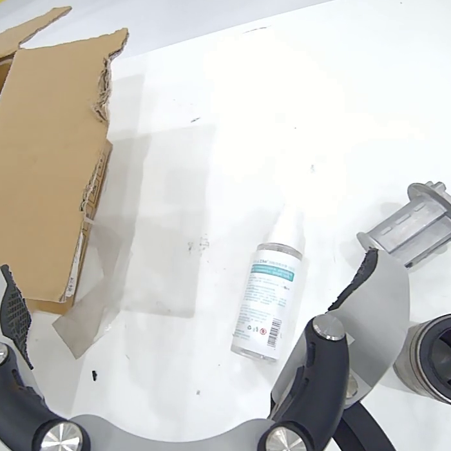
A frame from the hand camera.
How far does the camera sit from the box at (32, 148)? Roughly is fine. Tell me briefly.

Around 24 cm.

With the gripper opened to 8 cm, will the bottle at (264, 316) fit between the fingers? Reply YES or NO.

YES

